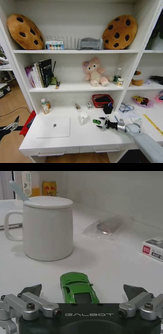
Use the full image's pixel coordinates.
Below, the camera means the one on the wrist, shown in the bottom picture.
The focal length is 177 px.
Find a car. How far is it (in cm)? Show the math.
Location: (77, 288)
Endpoints: (60, 287), (92, 287)
Span in pixels = 92 − 60 = 32 px
True span ≈ 3.9 cm
Distance from the camera = focal length × true span ÷ span in pixels = 177 × 3.9 ÷ 32 = 21.6 cm
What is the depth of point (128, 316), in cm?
12.1
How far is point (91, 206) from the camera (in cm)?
74.2
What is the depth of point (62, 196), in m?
0.925
